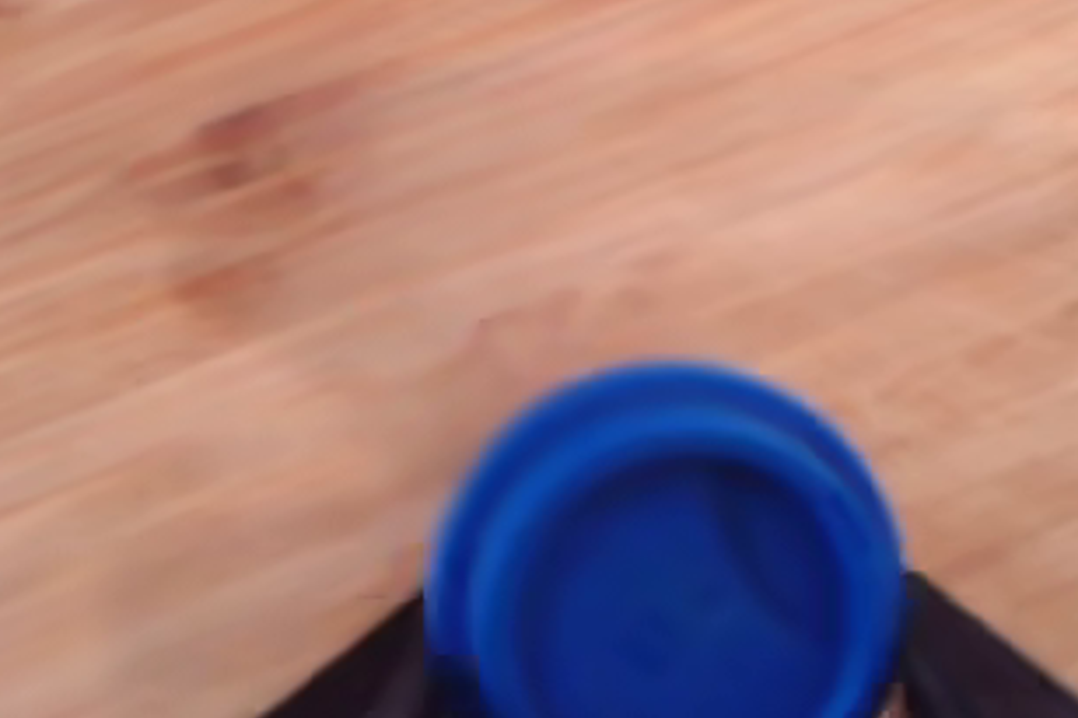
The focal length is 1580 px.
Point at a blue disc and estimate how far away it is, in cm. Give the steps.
Position in the image: (666, 579)
Edges: (428, 612), (901, 612)
Apparent size = 901 − 428 = 473 px
Actual size ≈ 3.6 cm
Distance from the camera = focal length × actual size / apparent size = 1580 × 3.6 / 473 = 12.0 cm
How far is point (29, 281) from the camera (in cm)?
15.1
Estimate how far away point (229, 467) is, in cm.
15.4
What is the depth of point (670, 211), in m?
0.159
